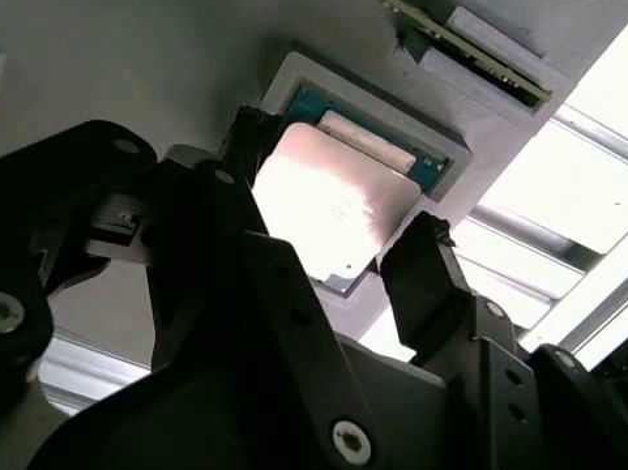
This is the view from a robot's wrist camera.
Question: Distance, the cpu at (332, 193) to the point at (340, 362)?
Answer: 75 mm.

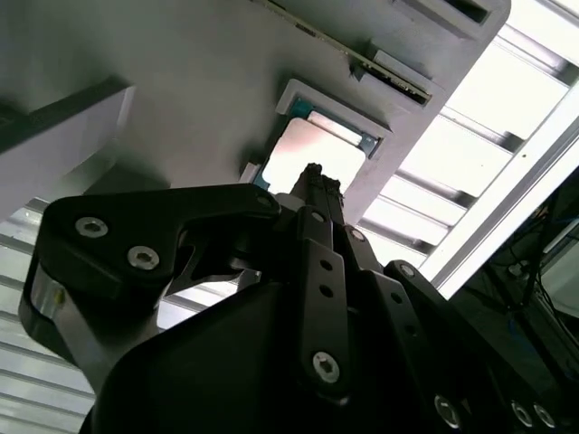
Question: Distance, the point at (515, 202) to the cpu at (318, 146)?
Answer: 130 mm.

